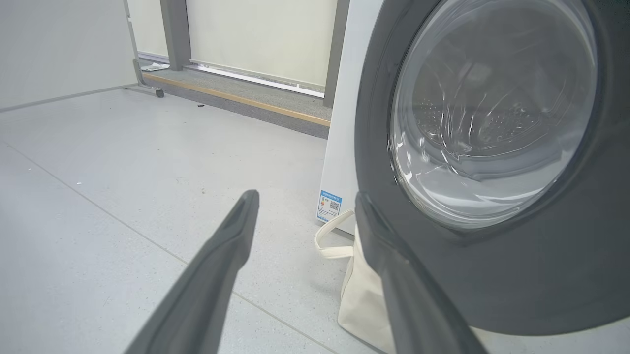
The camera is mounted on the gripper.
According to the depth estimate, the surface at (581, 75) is 33.4 cm from the camera.
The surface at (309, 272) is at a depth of 57.8 cm.
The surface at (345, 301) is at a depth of 48.8 cm.
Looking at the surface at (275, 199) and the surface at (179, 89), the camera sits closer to the surface at (275, 199).
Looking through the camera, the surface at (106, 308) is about 47.8 cm away.
